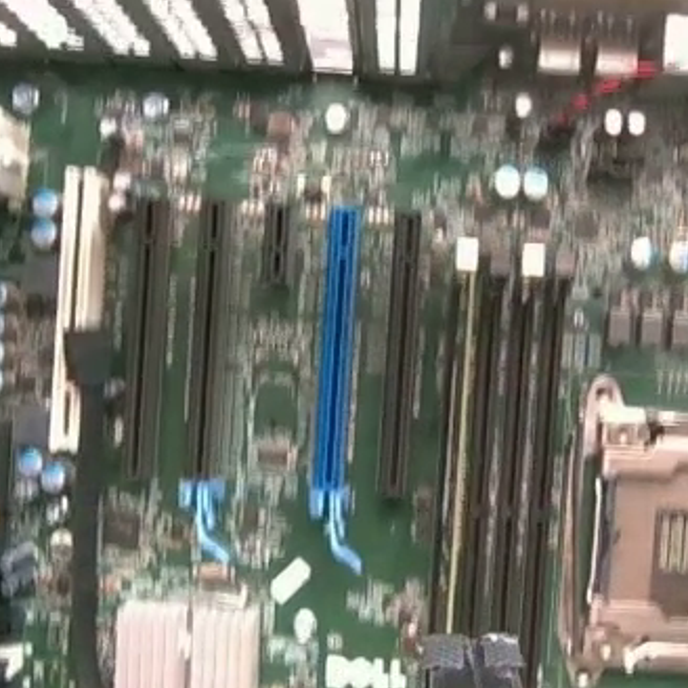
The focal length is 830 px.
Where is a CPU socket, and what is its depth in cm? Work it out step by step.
Position in the image: (682, 527)
Endpoints: (670, 675), (685, 415)
Apparent size = sqrt((685 - 670)^2 + (675 - 415)^2) = 260 px
Actual size ≈ 8.6 cm
Distance = focal length * actual size / apparent size = 830 * 8.6 / 260 = 27.5 cm
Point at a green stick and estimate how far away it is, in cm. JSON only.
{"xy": [460, 464], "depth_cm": 27.1}
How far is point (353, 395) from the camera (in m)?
0.270
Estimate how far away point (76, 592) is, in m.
0.265
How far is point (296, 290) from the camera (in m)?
0.271
